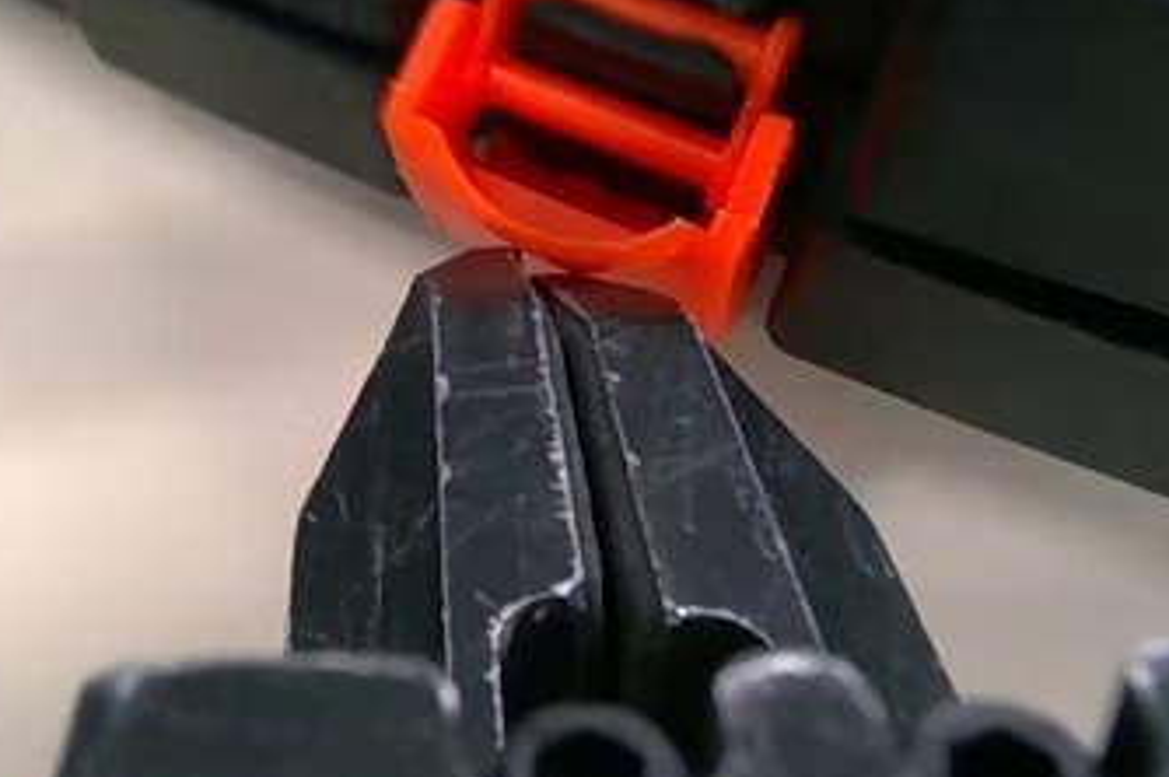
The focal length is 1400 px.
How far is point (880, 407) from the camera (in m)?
0.125
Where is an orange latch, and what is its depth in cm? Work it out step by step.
Location: (463, 78)
Edges: (408, 57), (775, 183)
Apparent span = sqrt((775 - 408)**2 + (183 - 57)**2) = 388 px
Physical span ~ 2.8 cm
Depth = focal length * physical span / apparent span = 1400 * 2.8 / 388 = 10.1 cm
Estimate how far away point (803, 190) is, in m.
0.111
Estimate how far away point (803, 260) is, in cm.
11.3
